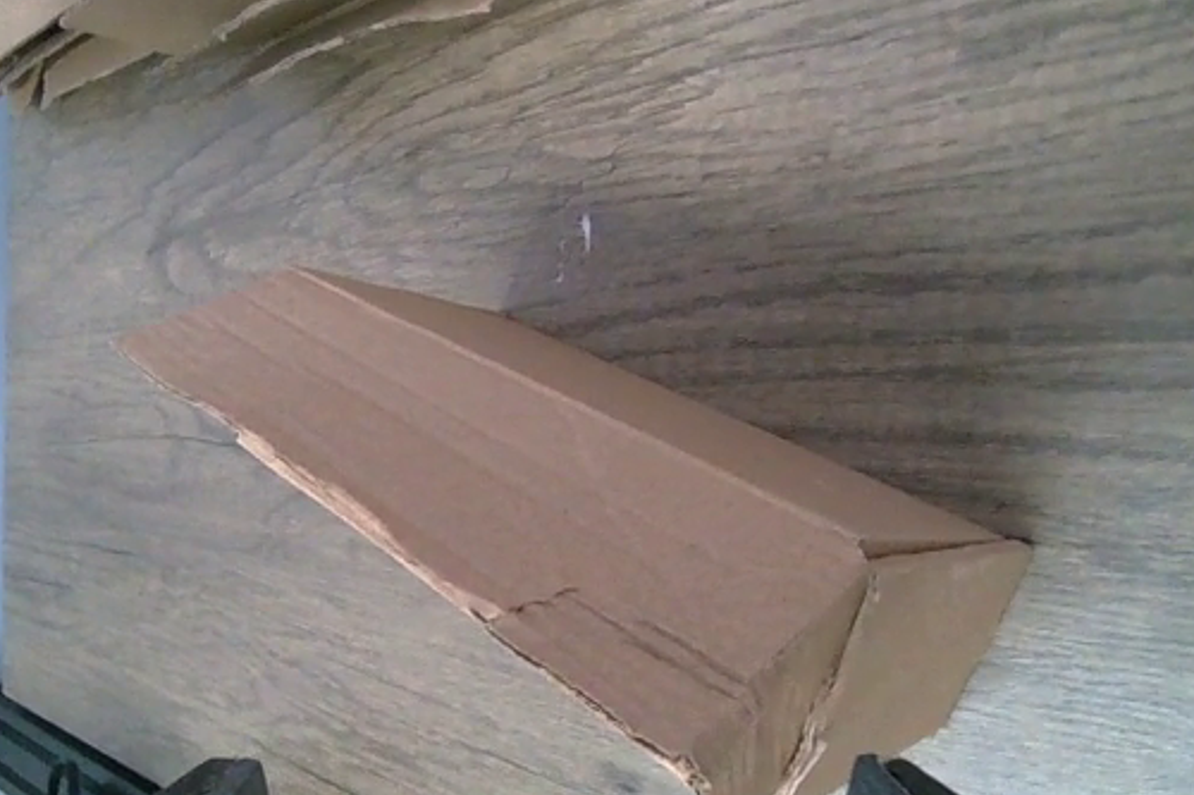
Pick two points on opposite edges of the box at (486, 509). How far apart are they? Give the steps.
Physical span: about 21.2 cm
Edge pixels: (123, 350), (949, 713)
Span in the image = sqrt((949 - 123)^2 + (713 - 350)^2) = 902 px
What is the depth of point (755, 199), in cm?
25.8
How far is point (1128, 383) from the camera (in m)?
0.200
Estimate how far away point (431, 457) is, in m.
0.180
